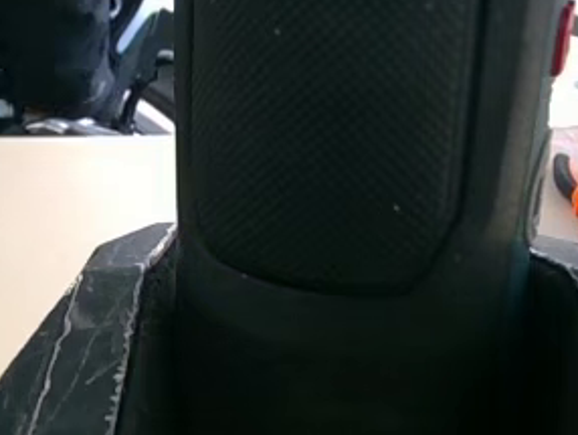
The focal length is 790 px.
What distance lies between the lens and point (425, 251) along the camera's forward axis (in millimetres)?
66

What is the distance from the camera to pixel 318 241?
0.07m

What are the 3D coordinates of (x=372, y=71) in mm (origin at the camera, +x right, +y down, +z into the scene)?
(6, -11, 61)

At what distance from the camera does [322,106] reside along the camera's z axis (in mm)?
62

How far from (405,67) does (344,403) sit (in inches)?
1.21

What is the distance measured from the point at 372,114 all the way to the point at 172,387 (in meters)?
0.04

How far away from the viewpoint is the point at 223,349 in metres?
0.07

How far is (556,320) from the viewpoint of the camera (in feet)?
0.25

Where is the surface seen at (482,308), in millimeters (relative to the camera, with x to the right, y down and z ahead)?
(17, 8, 71)

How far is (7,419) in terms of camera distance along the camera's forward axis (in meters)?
0.06

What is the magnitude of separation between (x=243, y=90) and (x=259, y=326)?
0.070ft

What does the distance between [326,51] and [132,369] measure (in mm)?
30

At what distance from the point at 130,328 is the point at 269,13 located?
1.17 inches

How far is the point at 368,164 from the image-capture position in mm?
63

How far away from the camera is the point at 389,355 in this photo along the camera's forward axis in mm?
70

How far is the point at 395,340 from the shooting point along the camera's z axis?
0.07 metres

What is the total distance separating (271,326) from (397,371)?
0.01m

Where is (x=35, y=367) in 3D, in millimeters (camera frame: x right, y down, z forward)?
(-21, 12, 67)
